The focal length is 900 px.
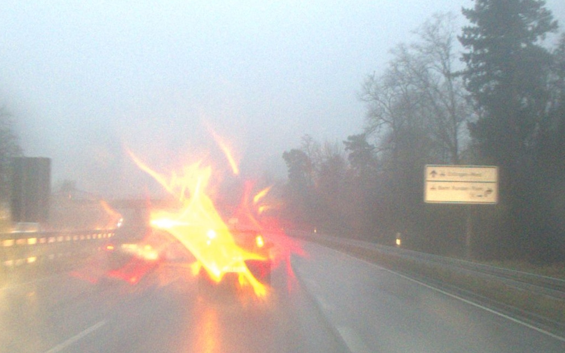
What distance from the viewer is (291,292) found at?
62.4 feet

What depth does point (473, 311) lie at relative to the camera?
42.8m

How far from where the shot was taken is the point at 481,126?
43.1 meters

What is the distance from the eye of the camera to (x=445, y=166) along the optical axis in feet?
142

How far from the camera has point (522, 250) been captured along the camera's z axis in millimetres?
42783

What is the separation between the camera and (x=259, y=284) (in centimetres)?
1894

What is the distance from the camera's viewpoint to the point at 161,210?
28238 millimetres

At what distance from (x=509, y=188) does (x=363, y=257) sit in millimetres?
7694

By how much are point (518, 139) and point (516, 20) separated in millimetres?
5263

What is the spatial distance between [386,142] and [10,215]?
20.6 meters

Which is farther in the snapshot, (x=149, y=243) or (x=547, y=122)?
(x=547, y=122)

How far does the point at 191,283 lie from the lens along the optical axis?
62.0 ft

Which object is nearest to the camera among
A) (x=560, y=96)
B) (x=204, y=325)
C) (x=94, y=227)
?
(x=204, y=325)

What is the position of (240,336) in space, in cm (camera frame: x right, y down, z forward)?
(-89, 321, 1875)

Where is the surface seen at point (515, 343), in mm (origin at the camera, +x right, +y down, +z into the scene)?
(11031, 7539, 42181)

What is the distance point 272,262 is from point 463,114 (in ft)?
85.8

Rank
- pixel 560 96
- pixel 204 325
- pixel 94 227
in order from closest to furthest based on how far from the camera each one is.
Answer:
pixel 204 325 < pixel 94 227 < pixel 560 96

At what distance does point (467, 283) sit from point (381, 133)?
8.05 meters

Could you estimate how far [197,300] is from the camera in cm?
1882

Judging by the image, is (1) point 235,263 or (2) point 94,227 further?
(2) point 94,227

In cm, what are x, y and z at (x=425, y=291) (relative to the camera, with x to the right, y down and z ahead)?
(691, 531, 4317)

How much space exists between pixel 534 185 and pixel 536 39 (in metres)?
6.52

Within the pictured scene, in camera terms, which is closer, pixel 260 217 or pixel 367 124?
pixel 260 217
